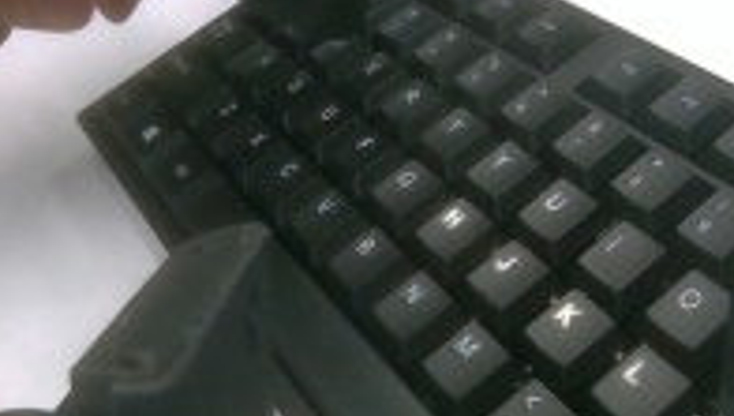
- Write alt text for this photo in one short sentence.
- A close-up, slightly blurry view of a black keyboard on a white surface, with a dark gripper part at the lower left.
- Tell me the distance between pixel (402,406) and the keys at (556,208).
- 0.055 metres
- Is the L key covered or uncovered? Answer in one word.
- Uncovered
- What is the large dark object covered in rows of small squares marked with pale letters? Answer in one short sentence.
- It is a computer keyboard.
